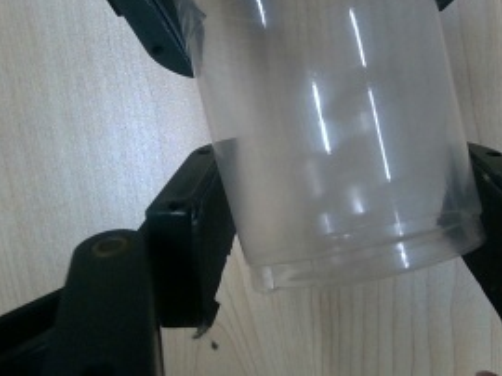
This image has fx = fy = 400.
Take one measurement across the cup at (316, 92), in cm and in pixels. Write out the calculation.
Real span: about 5.0 cm
Edges: (207, 116), (449, 65)
Span in pixels = sqrt((449 - 207)^2 + (116 - 65)^2) = 247 px
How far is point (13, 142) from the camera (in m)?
0.160
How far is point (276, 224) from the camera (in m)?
0.076
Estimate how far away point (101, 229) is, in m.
0.169
